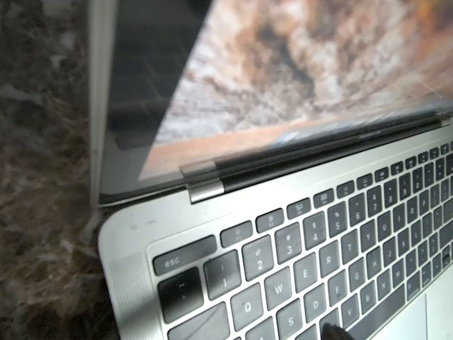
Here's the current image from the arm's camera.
**Question:** Dragging the keyboard seen at (339,257) to the left in the image: toward the centre or away from the centre? Format: JSON
**Answer:** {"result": "toward the centre"}

**Question:** Nudging the keyboard seen at (339,257) so it sits further from the image's vertical centre line means moving it which way, right or left? Format: JSON
**Answer:** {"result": "right"}

